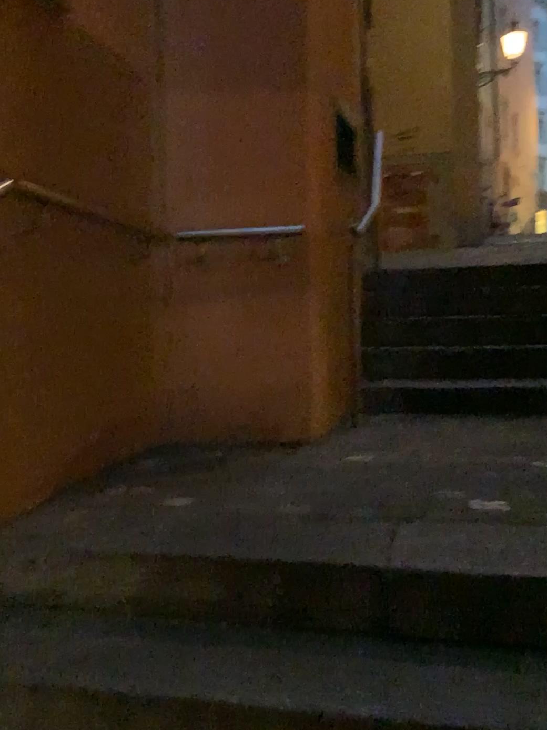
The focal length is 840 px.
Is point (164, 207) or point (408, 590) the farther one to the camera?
point (164, 207)

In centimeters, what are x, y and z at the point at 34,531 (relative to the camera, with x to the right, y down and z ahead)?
(-59, 41, 208)

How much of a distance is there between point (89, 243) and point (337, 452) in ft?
3.68

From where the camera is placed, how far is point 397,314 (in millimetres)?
4764

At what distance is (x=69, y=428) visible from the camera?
2557 mm

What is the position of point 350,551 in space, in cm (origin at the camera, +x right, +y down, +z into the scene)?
(17, 42, 193)

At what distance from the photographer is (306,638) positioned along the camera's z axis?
1851mm

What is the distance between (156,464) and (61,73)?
130cm

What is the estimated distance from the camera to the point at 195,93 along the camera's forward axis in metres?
3.27

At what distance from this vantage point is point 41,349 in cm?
239

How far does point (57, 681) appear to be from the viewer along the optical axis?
5.52 ft

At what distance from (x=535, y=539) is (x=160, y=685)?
35.8 inches

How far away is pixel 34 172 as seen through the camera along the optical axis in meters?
2.36

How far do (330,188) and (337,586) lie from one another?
1.84m

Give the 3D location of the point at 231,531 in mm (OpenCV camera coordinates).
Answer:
(-104, 407, 2079)

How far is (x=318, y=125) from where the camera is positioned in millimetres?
3233

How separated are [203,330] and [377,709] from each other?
6.57 feet

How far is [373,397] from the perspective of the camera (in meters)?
4.04

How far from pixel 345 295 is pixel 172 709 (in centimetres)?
214
